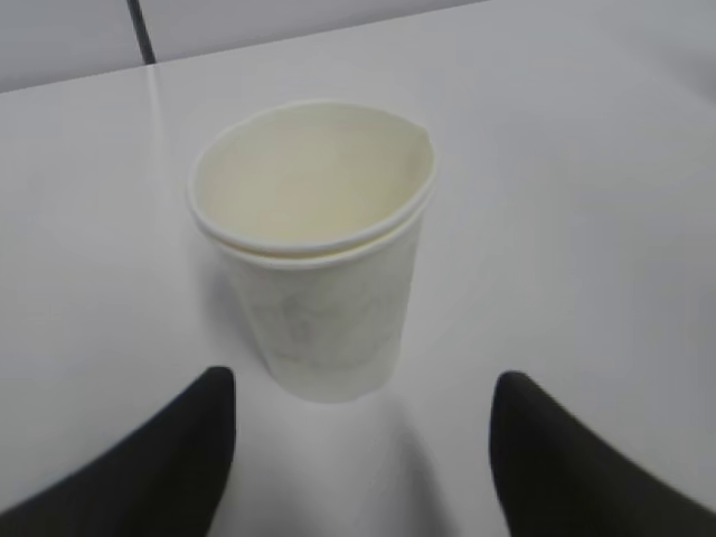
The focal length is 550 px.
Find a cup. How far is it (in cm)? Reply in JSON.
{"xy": [311, 297], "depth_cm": 13.3}
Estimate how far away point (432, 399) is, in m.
0.187
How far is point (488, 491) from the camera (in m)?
0.163
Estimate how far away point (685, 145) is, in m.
0.299
